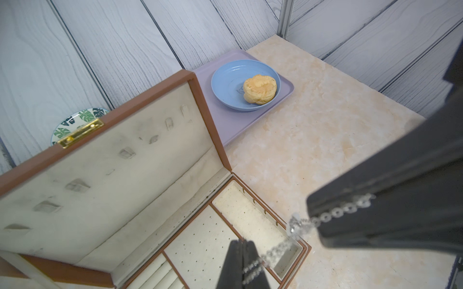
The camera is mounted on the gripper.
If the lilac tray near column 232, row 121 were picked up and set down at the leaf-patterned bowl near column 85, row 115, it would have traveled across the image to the left.
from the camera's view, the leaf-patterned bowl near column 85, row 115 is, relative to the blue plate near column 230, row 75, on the left.
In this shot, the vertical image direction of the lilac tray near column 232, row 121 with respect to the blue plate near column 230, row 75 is down.
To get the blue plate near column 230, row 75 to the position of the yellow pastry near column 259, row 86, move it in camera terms 8cm right, 6cm down and 7cm back.
